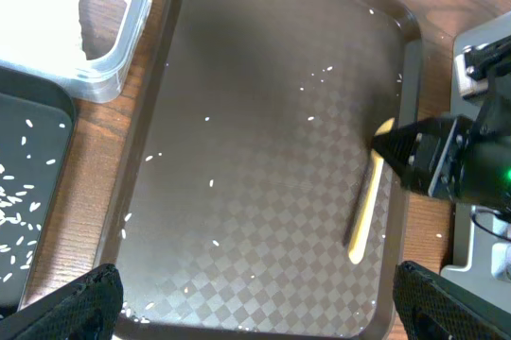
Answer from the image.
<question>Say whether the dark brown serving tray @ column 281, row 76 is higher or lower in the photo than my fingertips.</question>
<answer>higher</answer>
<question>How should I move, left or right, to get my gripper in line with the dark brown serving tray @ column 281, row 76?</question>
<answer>right</answer>
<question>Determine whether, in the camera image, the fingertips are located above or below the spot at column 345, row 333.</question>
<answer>above</answer>
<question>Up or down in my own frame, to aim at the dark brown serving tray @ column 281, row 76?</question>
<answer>up</answer>
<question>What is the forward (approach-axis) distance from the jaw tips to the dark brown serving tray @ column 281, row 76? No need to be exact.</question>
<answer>approximately 26 cm</answer>
